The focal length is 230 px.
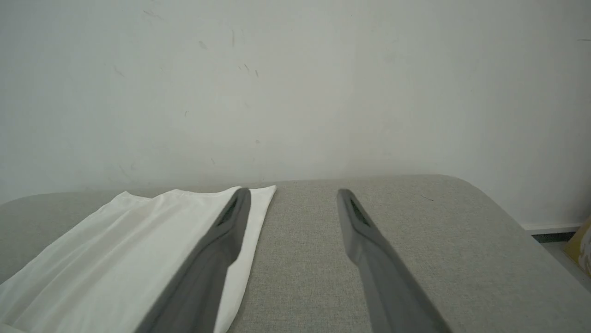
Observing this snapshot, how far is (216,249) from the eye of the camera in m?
0.076

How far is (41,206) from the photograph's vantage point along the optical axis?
458 mm

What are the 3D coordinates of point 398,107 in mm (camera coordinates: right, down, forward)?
(224, -127, 481)

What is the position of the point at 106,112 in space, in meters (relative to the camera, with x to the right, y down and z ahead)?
(-0.441, -0.128, 0.525)

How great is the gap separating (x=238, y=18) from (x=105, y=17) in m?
0.261

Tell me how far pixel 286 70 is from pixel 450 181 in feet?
1.284

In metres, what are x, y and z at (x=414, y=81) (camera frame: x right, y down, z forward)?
(0.243, -0.171, 0.452)

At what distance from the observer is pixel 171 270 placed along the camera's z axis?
27.6 centimetres

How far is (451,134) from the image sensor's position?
508 mm

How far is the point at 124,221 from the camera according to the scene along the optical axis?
0.374m

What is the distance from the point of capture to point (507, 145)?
0.513m

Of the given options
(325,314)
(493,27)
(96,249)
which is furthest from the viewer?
(493,27)

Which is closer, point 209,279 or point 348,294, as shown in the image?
point 209,279

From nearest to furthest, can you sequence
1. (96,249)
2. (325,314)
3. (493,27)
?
(325,314)
(96,249)
(493,27)

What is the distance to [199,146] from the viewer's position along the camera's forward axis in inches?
22.06

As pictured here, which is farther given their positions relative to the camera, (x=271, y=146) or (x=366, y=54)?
(x=271, y=146)

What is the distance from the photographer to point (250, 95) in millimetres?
485

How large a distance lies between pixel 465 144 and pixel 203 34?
611 mm

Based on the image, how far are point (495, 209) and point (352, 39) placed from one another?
382 millimetres

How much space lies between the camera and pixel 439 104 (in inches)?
18.63

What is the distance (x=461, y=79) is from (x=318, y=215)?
39.9 cm

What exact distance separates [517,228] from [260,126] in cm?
49.0

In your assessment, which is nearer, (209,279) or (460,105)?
(209,279)
